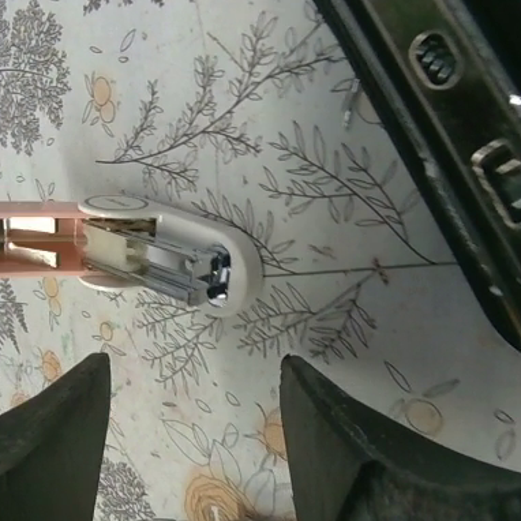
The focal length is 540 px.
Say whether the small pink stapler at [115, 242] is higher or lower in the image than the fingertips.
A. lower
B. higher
B
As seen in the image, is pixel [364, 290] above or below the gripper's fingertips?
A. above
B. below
A
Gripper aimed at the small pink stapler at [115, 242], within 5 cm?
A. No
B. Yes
B
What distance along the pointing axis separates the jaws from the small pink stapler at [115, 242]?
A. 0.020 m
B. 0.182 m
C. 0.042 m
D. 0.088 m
C
